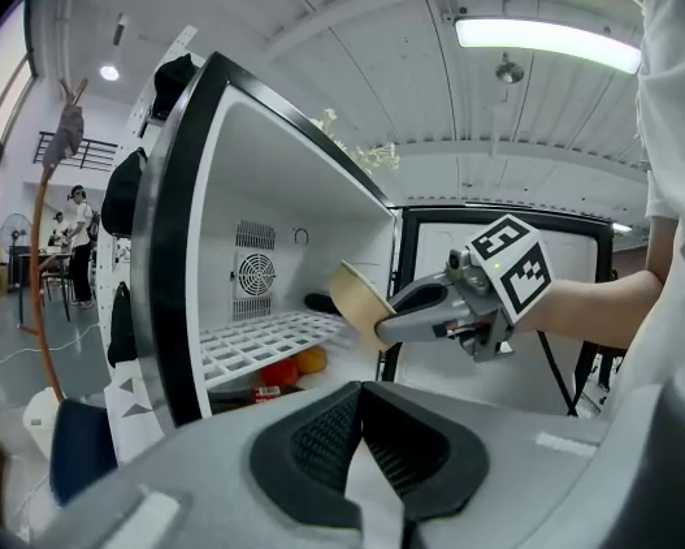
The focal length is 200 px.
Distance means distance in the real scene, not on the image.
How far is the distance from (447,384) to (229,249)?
0.499 metres

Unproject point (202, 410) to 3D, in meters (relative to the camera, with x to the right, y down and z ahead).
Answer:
(-0.108, 0.099, 0.113)

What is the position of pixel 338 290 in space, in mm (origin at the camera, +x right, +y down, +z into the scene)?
(-5, 19, 223)

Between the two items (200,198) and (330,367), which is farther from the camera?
(330,367)

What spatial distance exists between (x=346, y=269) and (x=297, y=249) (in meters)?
0.274

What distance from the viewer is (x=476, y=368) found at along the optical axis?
0.995ft

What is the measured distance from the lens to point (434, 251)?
36.8cm

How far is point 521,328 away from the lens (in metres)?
0.172

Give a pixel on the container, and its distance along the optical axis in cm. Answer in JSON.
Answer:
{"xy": [359, 307], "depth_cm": 21.1}

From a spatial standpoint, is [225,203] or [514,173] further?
[514,173]

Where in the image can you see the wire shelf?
(265, 341)

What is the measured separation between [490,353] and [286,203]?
1.346 feet

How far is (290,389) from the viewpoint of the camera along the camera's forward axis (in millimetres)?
325

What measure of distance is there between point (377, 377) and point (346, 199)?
398mm

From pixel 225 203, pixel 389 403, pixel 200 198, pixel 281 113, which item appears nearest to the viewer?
pixel 389 403

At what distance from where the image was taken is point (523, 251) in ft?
0.414

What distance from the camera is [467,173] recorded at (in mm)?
2692

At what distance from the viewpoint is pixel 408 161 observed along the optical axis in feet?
9.177

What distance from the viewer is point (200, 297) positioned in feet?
0.962
